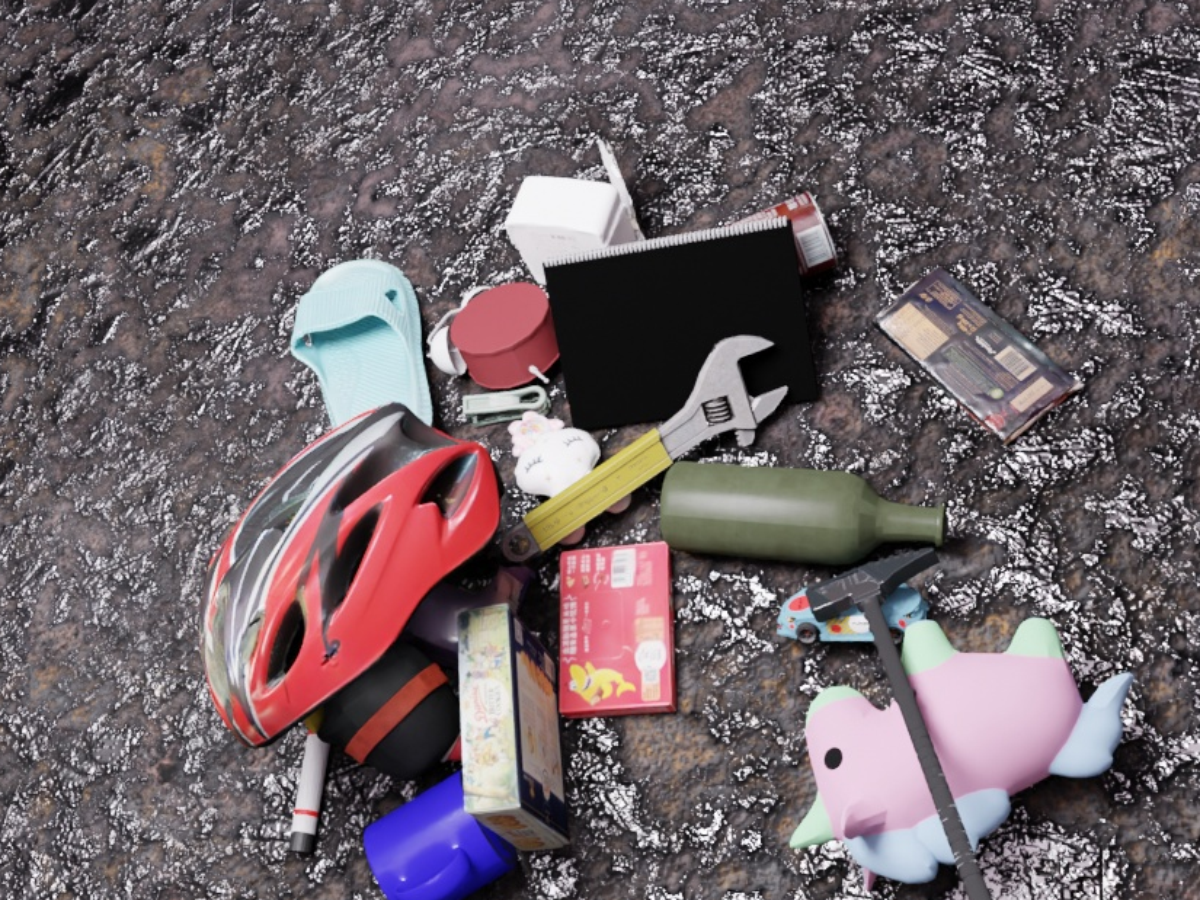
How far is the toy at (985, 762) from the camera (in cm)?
88.4
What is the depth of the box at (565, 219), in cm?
119.0
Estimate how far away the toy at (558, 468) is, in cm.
111.8
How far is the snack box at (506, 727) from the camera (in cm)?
97.2
